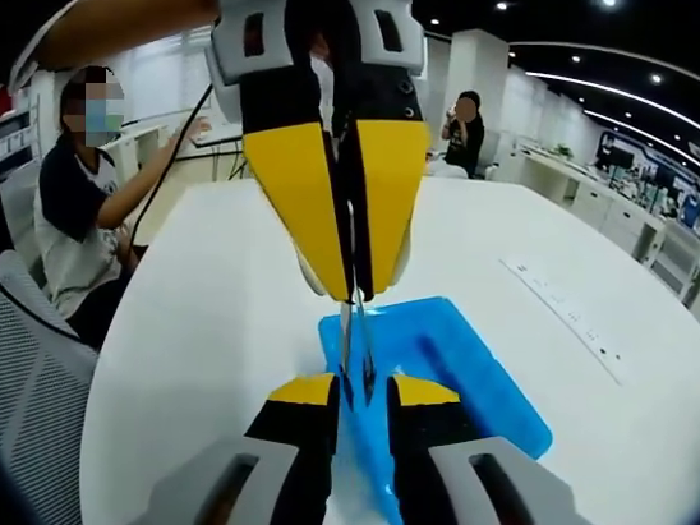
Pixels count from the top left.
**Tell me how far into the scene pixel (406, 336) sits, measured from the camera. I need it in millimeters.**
Depth: 251 millimeters.

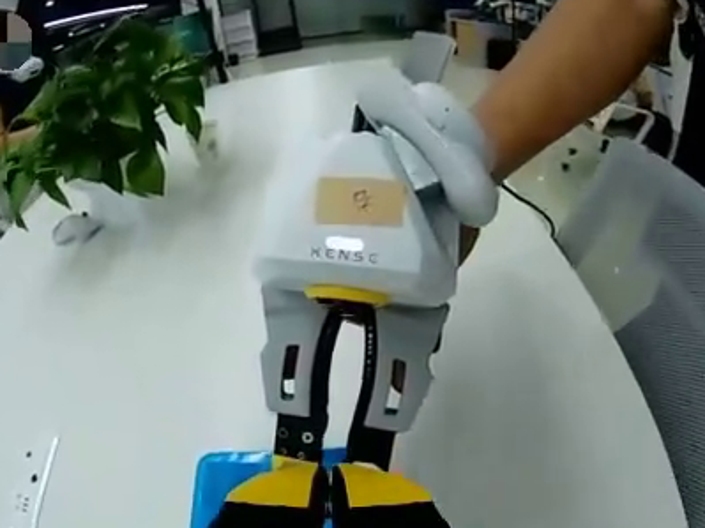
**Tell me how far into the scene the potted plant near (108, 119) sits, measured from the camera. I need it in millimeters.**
Depth: 372 millimeters.

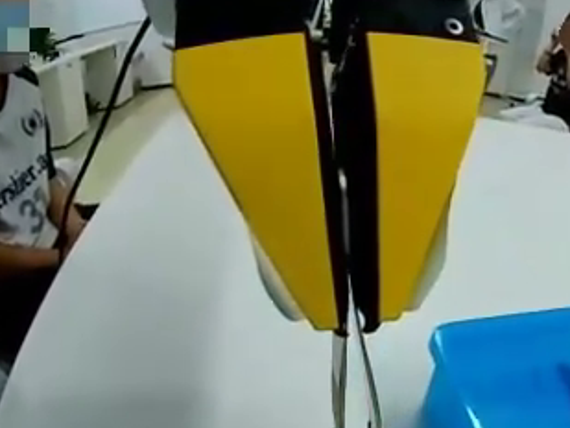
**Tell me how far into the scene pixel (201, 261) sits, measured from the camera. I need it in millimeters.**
Depth: 285 millimeters.

